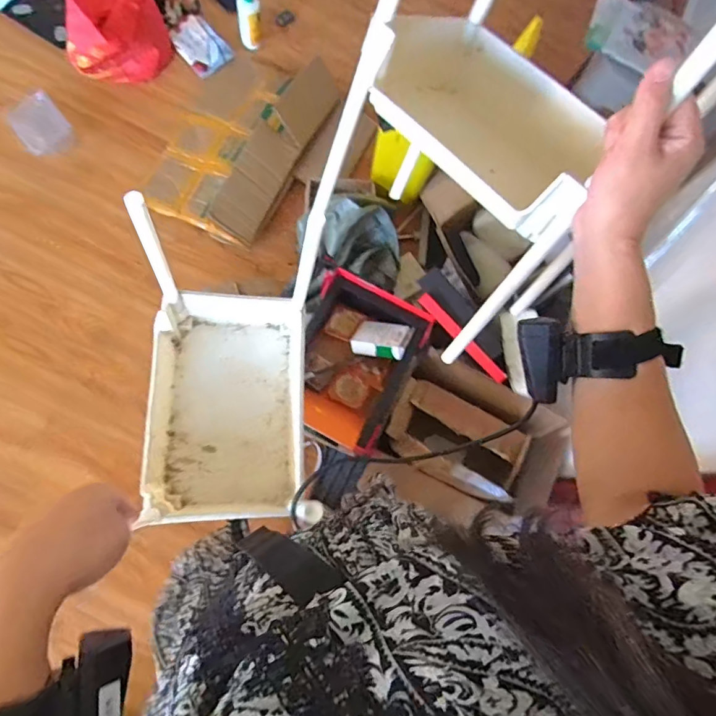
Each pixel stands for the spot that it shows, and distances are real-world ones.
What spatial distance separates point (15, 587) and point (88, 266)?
4.816ft

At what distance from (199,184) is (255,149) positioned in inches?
9.05

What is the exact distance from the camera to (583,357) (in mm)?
382

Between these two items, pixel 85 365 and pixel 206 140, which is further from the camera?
pixel 206 140

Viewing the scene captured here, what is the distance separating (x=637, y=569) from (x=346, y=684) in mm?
137

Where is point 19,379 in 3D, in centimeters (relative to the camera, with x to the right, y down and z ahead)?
(-97.4, 6.1, 137.3)

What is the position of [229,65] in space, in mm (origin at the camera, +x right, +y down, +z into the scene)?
(-491, -1116, 1818)

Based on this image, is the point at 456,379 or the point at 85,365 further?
the point at 85,365

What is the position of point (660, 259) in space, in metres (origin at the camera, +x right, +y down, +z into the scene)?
(0.858, -0.278, 1.355)

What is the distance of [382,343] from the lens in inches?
47.12

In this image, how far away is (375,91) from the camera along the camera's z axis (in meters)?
0.494

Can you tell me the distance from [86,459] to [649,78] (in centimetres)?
149.6

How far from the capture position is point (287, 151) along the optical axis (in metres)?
1.563

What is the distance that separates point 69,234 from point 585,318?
64.05 inches

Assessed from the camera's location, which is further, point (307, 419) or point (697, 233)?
point (697, 233)

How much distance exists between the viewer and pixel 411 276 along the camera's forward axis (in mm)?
1582

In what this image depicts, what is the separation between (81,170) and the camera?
1.589 m

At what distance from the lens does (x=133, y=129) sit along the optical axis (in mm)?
1616

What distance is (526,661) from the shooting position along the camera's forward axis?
0.193 metres

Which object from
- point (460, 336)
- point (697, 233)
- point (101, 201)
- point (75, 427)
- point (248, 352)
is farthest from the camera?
point (101, 201)

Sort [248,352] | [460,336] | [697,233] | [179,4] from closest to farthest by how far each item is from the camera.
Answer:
[460,336], [248,352], [697,233], [179,4]

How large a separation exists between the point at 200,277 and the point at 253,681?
1.498 m

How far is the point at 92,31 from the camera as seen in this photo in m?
1.498
